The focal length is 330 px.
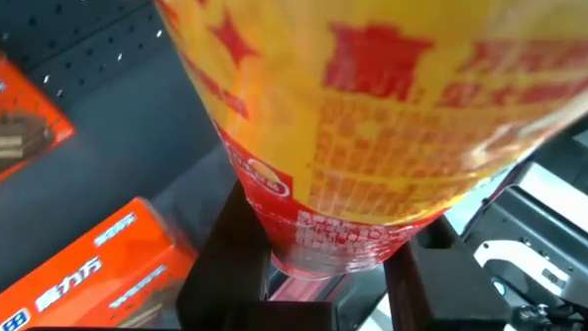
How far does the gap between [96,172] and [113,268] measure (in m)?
0.173

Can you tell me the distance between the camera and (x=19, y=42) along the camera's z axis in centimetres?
27.8

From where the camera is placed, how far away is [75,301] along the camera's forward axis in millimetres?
158

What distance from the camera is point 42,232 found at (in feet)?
0.901

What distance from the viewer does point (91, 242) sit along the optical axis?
171 mm

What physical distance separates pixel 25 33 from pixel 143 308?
0.842 ft

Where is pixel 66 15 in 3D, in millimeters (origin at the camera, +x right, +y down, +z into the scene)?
(-207, -137, 294)

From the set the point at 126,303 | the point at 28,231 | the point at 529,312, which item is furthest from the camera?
the point at 529,312

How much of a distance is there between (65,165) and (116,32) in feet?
0.477

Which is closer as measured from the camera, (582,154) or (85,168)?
(85,168)

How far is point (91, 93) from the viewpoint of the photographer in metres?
0.344

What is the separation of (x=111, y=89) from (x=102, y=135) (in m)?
0.057

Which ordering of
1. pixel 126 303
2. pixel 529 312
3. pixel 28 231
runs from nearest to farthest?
pixel 126 303
pixel 28 231
pixel 529 312

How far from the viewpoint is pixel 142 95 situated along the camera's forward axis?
0.351 m

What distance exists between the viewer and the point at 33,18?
0.905 feet

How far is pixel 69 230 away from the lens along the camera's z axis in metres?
0.280

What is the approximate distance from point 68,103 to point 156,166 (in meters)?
0.122

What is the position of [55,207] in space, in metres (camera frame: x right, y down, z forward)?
(-0.211, 0.037, 0.286)

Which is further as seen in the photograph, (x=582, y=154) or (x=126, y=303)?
(x=582, y=154)

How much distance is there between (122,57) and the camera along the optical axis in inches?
14.11

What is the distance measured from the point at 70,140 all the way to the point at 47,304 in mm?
211

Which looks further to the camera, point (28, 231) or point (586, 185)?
point (586, 185)

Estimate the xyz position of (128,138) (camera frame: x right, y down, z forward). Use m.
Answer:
(-0.166, -0.028, 0.326)
